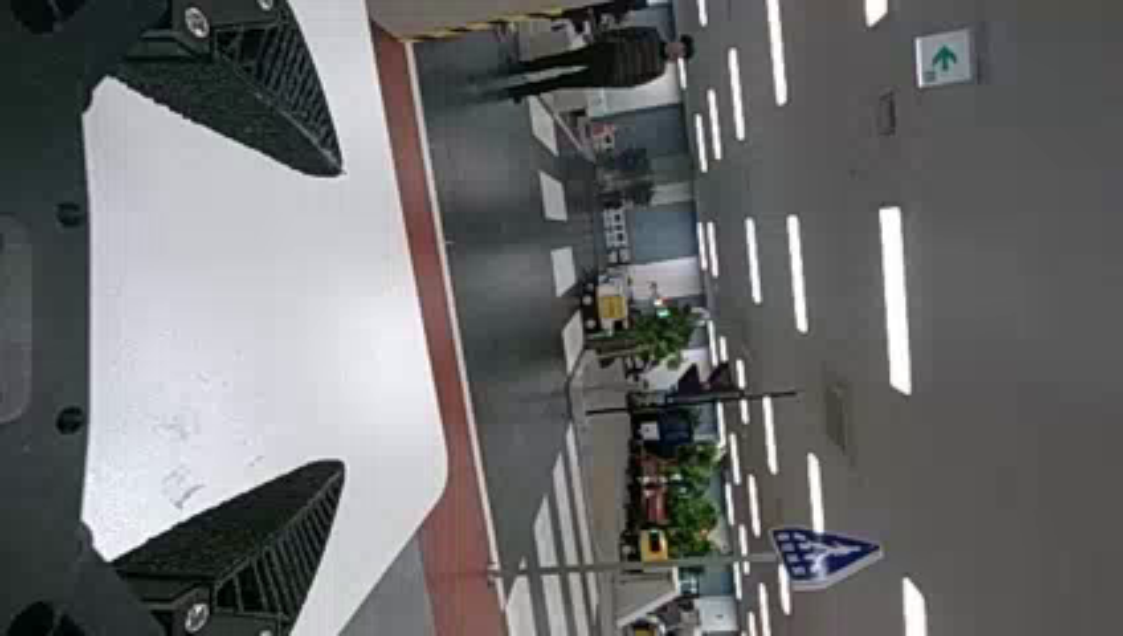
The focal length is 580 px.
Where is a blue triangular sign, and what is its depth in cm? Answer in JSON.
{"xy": [825, 560], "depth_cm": 277.6}
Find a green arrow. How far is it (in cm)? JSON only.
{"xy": [946, 59], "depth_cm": 264.2}
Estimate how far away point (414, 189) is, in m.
2.851
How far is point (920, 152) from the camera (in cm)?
332.9
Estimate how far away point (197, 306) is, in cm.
30.0
